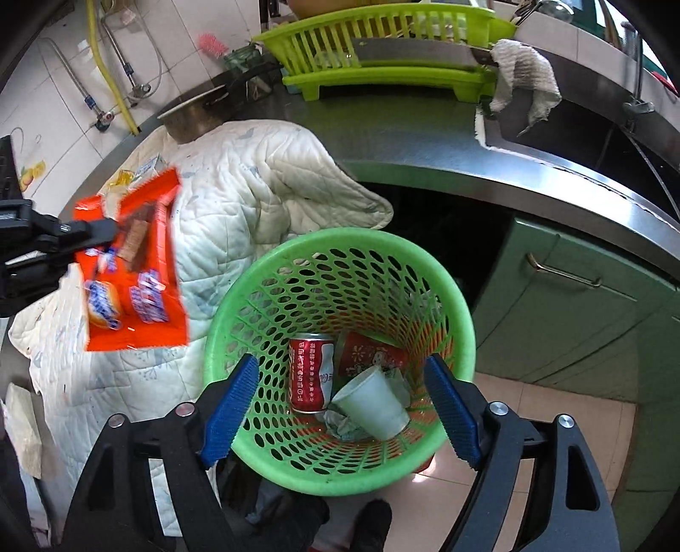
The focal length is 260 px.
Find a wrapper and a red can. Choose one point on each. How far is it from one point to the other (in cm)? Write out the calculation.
Wrapper: pixel (131, 271), depth ≈ 10.7 cm
Red can: pixel (310, 369), depth ≈ 34.3 cm
Difference in the image plane ≈ 13.9 cm
Depth difference = 34.3 − 10.7 = 23.6 cm
Straight-line distance = √(difference in the image plane² + depth difference²) = √(13.9² + 23.6²) = 27.4 cm
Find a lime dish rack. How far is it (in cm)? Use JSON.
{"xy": [388, 76], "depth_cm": 31.4}
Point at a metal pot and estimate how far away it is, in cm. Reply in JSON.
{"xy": [191, 114], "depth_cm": 40.7}
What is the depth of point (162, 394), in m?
0.228
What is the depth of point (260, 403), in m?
0.287
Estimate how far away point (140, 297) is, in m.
0.107
